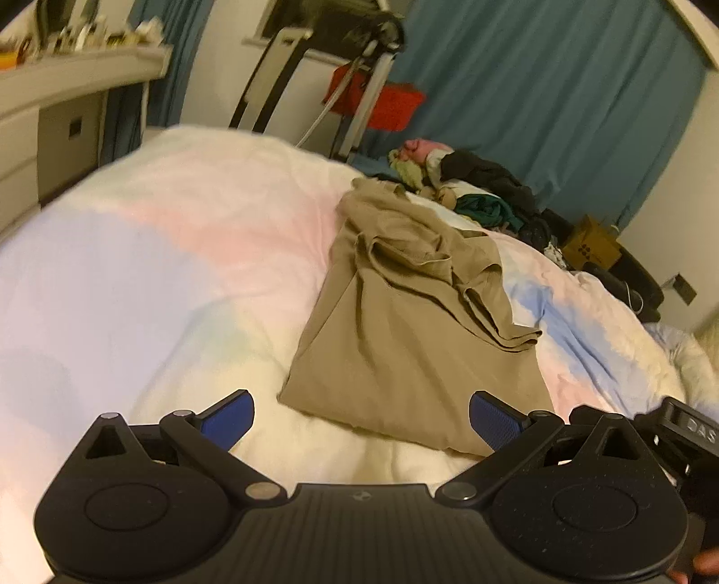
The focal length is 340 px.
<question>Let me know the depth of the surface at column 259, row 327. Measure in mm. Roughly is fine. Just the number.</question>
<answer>241</answer>
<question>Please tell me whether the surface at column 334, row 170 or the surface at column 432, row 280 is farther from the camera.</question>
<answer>surface at column 334, row 170</answer>
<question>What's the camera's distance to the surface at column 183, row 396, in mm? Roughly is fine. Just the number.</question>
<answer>175</answer>
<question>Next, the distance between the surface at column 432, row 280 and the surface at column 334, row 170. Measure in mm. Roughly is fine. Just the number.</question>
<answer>288</answer>
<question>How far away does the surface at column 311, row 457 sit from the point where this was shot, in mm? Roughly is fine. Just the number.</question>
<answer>183</answer>
